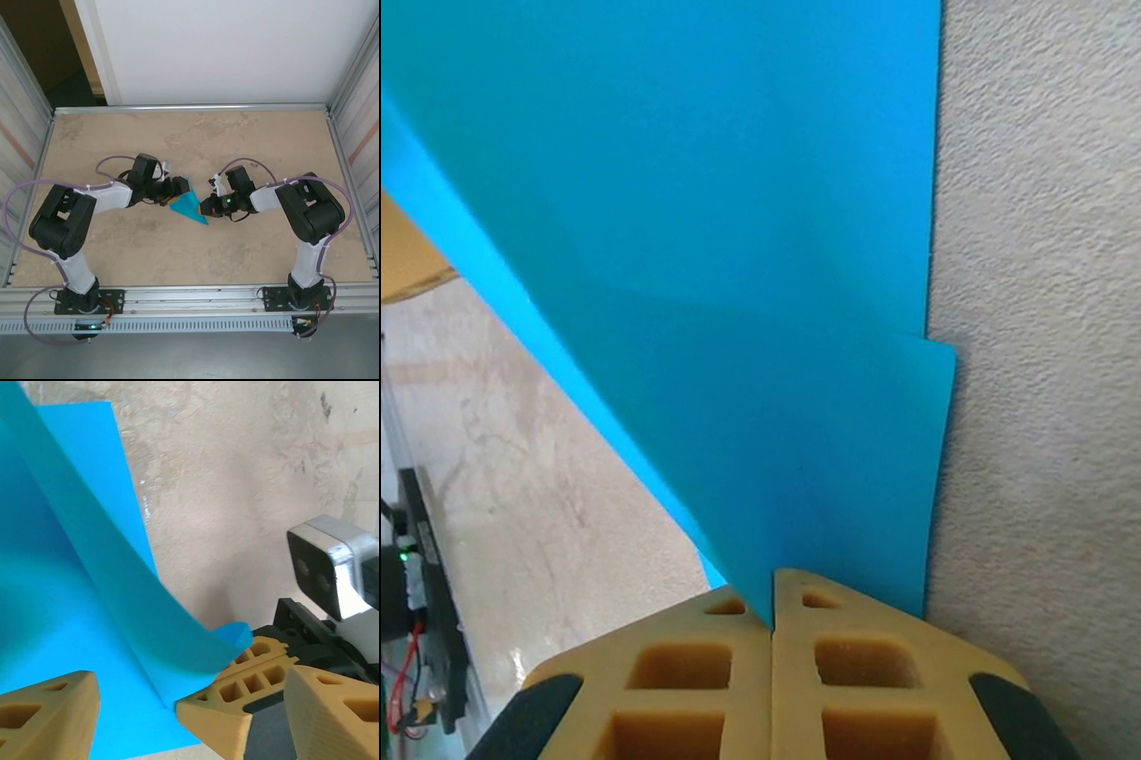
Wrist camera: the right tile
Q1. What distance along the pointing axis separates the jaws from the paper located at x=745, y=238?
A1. 0.6 cm

